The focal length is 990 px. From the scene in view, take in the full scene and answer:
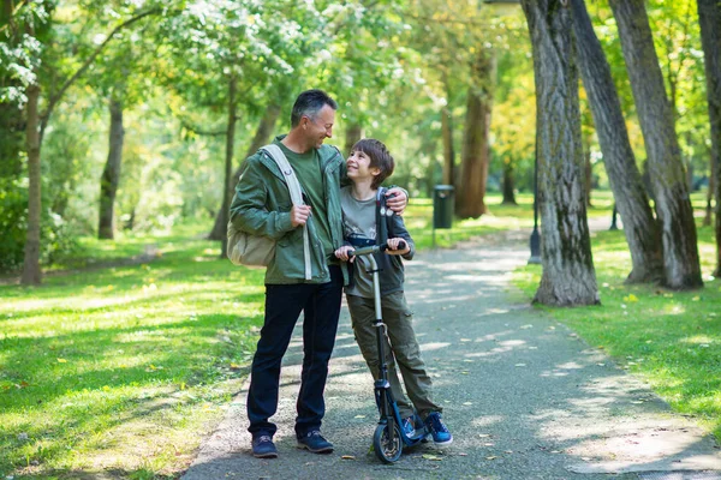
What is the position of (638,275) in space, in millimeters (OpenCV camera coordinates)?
(4140, 528, 14742)

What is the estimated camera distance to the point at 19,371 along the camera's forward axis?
8.12 metres

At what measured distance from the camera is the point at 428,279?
53.4 ft

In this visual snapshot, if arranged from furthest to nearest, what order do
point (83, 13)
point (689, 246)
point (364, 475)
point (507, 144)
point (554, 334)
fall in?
point (507, 144) > point (83, 13) > point (689, 246) > point (554, 334) > point (364, 475)

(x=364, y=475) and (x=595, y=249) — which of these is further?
(x=595, y=249)

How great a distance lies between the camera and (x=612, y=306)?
12297mm

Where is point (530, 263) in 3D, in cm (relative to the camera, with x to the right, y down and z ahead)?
(326, 45, 1898)

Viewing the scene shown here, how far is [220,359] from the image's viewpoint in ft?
29.6

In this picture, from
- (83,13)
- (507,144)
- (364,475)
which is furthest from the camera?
(507,144)

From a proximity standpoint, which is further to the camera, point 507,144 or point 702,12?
point 507,144

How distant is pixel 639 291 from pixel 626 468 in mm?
9213

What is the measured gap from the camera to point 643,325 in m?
10.6

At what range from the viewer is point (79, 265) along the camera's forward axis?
22.7m

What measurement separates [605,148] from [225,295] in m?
5.84

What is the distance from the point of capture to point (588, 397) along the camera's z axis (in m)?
7.20

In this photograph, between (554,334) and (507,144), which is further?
(507,144)

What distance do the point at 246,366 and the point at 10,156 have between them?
14.7 metres

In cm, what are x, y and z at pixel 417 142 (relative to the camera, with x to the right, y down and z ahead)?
(337, -577, 5841)

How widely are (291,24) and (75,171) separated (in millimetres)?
14649

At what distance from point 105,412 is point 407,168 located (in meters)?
54.5

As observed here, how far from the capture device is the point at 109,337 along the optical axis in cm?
992

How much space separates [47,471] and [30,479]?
6.6 inches

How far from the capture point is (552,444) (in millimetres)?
5879
